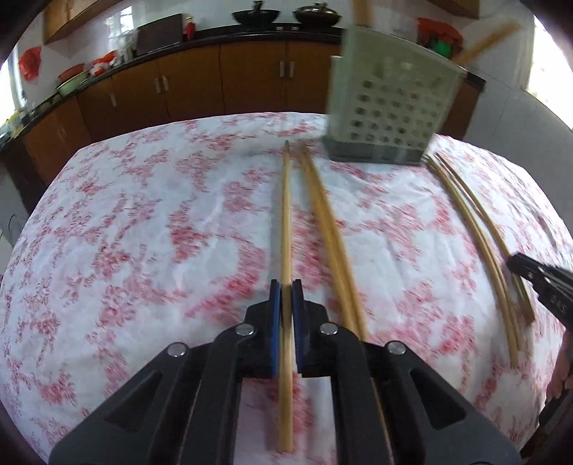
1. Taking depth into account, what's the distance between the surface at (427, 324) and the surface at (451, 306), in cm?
2.9
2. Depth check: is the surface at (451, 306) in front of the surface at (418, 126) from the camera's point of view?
Yes.
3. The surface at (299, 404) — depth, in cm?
8.9
